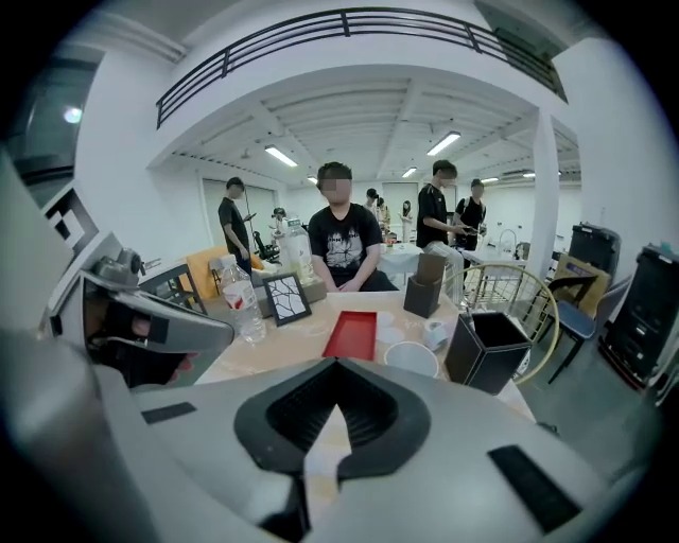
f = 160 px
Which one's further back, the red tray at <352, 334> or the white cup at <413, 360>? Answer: red tray
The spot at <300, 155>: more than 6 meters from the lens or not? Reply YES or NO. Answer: NO
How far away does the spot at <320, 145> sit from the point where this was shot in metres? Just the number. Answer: 2.81
